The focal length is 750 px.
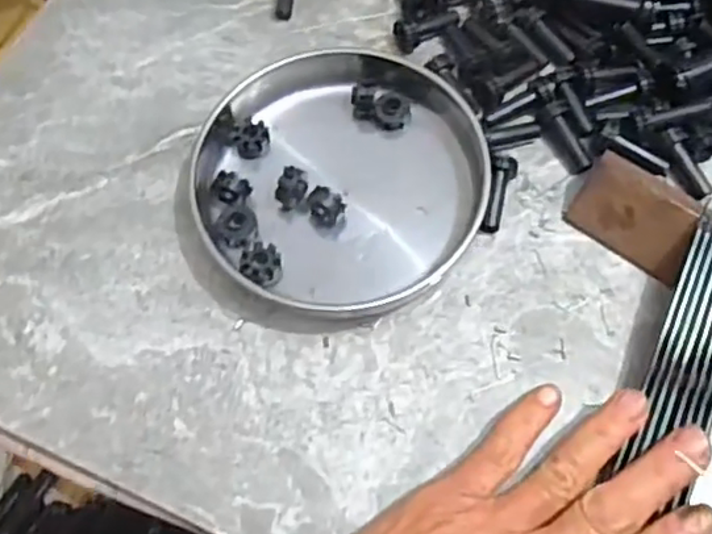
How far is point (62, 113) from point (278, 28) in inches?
4.98

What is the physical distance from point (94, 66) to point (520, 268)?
0.26 meters

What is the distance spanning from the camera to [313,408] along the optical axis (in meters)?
0.34

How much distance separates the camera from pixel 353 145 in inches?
15.63

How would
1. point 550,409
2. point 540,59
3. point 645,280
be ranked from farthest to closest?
point 540,59, point 645,280, point 550,409

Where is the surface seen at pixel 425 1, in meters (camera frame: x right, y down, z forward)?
(0.041, -0.154, 0.416)

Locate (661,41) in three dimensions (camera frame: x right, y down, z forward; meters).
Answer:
(0.171, -0.126, 0.397)

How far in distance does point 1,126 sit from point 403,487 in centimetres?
27.8

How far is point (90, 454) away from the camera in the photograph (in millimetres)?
335

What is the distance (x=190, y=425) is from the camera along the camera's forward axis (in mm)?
339

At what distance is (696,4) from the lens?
398mm

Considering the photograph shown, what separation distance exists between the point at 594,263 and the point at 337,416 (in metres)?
0.14

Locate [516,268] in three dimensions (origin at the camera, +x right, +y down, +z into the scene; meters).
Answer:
(0.078, 0.000, 0.361)

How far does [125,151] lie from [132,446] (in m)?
0.15

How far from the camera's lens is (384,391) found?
34.1 centimetres

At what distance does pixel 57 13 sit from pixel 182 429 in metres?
0.26

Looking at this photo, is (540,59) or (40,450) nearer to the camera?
(40,450)

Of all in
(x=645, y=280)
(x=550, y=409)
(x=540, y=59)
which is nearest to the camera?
(x=550, y=409)

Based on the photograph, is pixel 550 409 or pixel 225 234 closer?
pixel 550 409

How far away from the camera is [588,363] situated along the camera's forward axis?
341 millimetres

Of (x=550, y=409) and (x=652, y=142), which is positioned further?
(x=652, y=142)

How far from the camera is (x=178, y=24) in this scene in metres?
0.43

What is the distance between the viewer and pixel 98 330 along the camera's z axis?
1.174 ft
